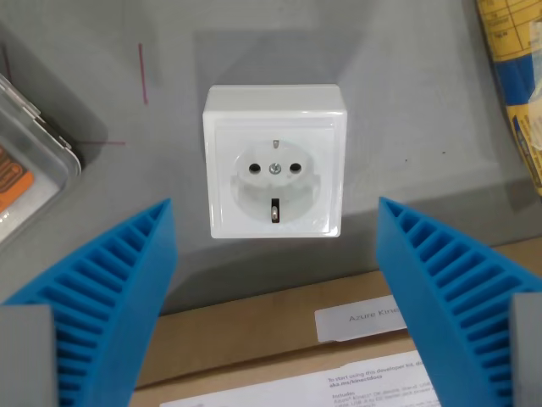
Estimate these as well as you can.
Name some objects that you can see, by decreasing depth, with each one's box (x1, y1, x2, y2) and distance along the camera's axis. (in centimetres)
- brown cardboard box: [130, 238, 542, 407], 27.3 cm
- clear plastic case: [0, 75, 81, 247], 25.0 cm
- white power socket: [203, 85, 347, 238], 23.6 cm
- yellow blue bag: [477, 0, 542, 196], 22.6 cm

